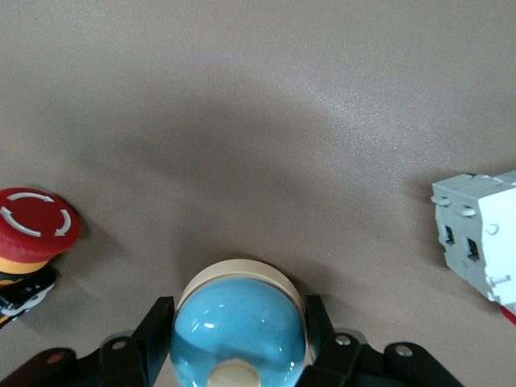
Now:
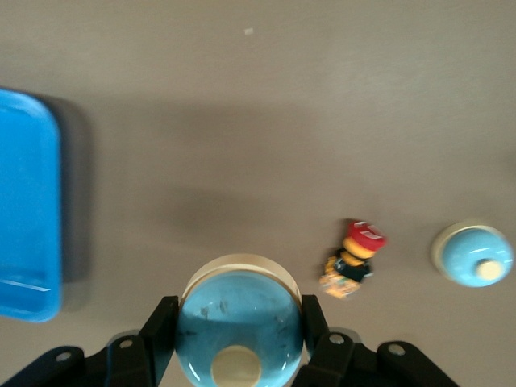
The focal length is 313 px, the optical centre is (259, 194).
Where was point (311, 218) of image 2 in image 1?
out of view
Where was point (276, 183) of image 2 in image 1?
out of view
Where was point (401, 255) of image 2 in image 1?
[118, 290]
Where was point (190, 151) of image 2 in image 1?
out of view
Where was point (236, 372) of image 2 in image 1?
moved
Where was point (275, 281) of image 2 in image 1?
moved
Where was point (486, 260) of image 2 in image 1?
[234, 354]
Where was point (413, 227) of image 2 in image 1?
[148, 240]
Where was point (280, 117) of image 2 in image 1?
out of view
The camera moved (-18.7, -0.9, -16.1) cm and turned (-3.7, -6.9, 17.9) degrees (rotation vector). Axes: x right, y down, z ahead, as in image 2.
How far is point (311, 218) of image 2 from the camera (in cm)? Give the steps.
In image 1: out of view, so can't triangulate
Depth by eye ≈ 32.8 cm
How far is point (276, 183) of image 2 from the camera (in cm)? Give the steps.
In image 1: out of view, so can't triangulate
Depth by eye ≈ 32.1 cm
